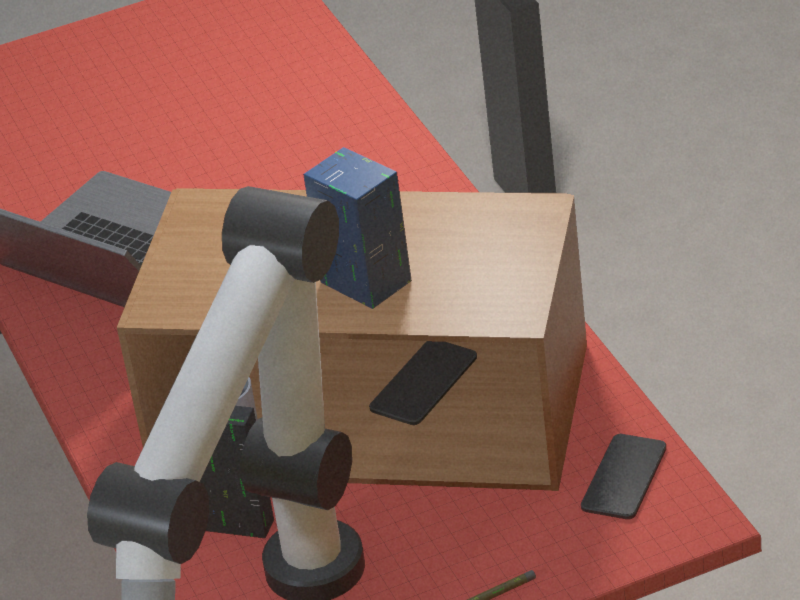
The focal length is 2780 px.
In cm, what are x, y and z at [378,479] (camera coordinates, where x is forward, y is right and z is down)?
(342.3, -2.6, 22.1)

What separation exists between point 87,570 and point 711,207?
1.334 meters

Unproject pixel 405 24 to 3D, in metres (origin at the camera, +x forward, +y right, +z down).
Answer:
(5.558, 0.011, -0.550)

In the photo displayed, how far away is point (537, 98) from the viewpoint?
482.3cm

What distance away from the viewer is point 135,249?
12.651 feet

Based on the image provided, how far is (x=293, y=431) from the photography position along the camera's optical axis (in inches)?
124.11

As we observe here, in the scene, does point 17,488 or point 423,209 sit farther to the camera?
point 17,488

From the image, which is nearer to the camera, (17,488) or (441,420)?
(441,420)

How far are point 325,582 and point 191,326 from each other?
0.349 metres

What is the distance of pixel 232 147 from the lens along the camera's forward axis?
4052 mm

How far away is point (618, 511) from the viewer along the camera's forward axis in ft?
10.922

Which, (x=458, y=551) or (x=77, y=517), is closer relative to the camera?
(x=458, y=551)

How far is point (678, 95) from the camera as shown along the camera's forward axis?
5.251m

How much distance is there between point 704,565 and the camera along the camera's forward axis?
128.86 inches

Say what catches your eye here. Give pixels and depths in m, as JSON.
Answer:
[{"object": "box", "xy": [363, 226], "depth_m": 3.246}]

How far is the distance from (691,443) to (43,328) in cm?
119.7

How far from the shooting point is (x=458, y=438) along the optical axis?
3.467m

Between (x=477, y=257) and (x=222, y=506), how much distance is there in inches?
16.97
